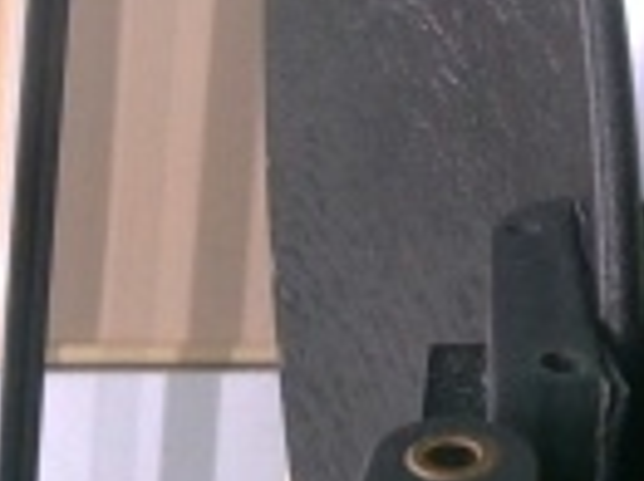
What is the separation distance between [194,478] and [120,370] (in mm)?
182

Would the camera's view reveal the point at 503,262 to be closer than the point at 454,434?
No

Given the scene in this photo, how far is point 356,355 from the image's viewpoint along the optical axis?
0.218 meters

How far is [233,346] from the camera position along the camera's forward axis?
1.563 meters

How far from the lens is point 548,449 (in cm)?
7.9

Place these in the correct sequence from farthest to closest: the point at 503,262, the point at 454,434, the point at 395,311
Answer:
the point at 395,311 → the point at 503,262 → the point at 454,434

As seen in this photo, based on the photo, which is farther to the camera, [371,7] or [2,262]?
[2,262]

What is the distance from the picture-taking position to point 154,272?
1.531m

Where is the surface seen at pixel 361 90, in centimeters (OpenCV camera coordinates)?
(0.8, -2.9, 20.8)

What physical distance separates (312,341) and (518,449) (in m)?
0.169

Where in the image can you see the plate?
(439, 61)

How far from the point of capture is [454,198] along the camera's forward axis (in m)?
0.173

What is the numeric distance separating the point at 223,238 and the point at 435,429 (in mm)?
1488

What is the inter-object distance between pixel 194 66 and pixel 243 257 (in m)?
0.278

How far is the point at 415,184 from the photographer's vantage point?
0.188 m

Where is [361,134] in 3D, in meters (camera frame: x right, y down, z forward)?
(0.008, -0.021, 0.209)

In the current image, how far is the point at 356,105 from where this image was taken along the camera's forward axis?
21.0cm

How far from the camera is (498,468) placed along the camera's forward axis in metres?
0.071
